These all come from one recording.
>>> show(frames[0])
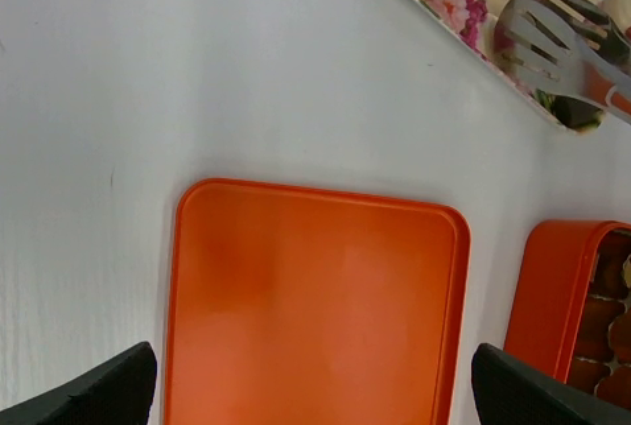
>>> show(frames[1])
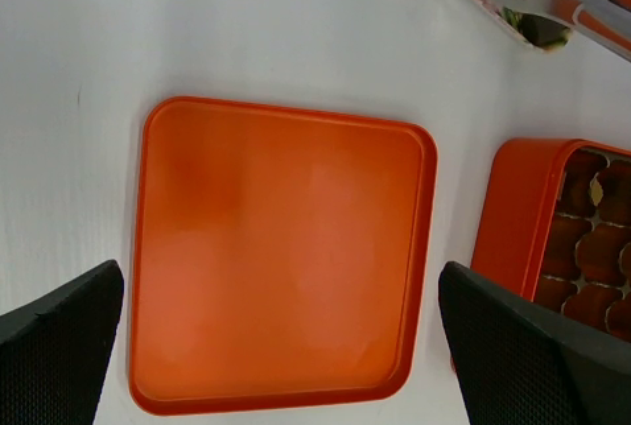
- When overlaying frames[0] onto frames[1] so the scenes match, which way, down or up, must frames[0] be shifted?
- up
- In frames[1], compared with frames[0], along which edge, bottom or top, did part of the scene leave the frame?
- top
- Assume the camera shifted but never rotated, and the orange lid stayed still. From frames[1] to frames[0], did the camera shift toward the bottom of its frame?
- no
